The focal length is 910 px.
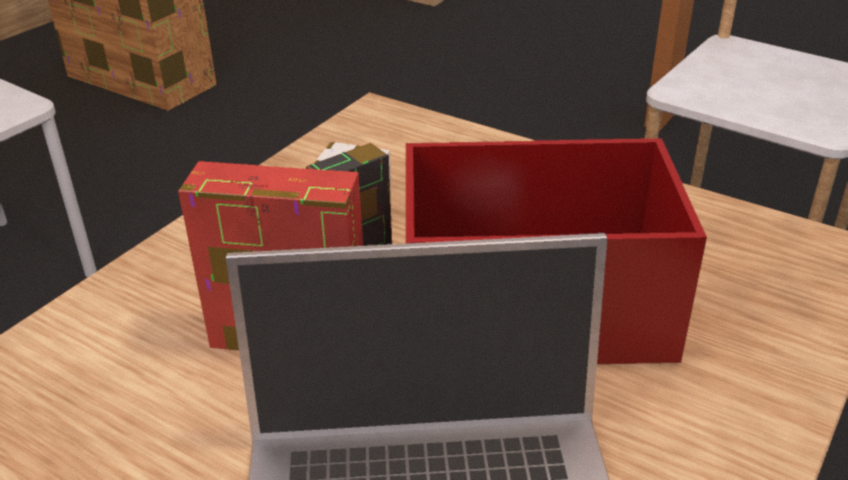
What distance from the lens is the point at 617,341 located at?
983 millimetres

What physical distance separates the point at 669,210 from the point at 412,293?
0.340m

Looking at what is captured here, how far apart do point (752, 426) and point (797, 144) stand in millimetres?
1062

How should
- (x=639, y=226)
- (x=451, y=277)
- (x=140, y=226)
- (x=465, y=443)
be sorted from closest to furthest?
1. (x=451, y=277)
2. (x=465, y=443)
3. (x=639, y=226)
4. (x=140, y=226)

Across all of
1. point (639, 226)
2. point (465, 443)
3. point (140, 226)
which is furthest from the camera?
point (140, 226)

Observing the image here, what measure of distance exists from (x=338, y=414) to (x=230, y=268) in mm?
191

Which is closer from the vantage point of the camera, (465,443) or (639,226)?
(465,443)

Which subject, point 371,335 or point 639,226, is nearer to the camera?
point 371,335

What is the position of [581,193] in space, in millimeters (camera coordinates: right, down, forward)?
(190, -56, 1100)

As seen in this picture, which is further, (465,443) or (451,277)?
(465,443)

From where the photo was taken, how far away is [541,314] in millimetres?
858

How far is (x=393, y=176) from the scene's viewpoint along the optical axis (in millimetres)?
1331

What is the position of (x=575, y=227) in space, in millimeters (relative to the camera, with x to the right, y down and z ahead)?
(188, -15, 1129)

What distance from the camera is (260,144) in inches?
108.44

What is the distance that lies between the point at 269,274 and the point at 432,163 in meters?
0.319

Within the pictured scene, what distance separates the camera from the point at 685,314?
37.90 inches

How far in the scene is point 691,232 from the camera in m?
0.911

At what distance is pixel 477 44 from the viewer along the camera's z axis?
3337mm

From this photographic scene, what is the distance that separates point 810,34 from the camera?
337.2cm

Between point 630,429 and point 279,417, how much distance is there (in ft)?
1.161

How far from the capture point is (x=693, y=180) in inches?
96.91

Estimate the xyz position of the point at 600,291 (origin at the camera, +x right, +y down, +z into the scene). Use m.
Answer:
(0.165, 0.048, 0.851)

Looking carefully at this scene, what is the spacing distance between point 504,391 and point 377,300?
0.541 feet
